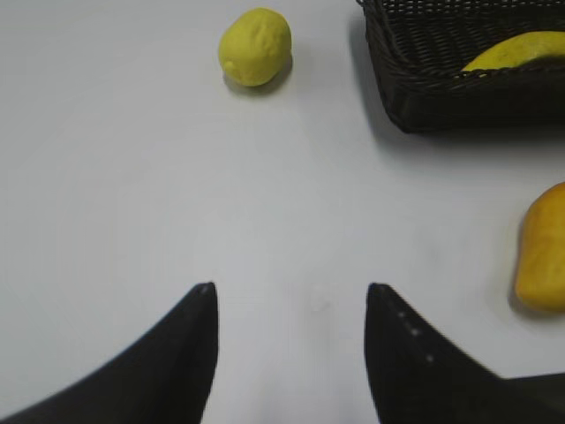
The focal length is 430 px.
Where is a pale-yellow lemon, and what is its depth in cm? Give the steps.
Pixel: (254, 48)
Edge pixels: (227, 76), (284, 19)
Size in pixels = √((284 - 227)² + (76 - 19)²) = 81 px
True size ≈ 7.3 cm
Distance = focal length · true size / size in pixels = 430 · 7.3 / 81 = 38.8 cm
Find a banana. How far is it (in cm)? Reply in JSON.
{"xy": [521, 51], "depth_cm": 39.5}
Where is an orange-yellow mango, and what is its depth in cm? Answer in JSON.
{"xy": [542, 252], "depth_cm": 31.5}
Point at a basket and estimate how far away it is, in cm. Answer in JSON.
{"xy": [441, 88], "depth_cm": 32.0}
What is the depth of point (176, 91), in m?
0.427
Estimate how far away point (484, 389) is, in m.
0.071
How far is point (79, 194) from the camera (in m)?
0.370
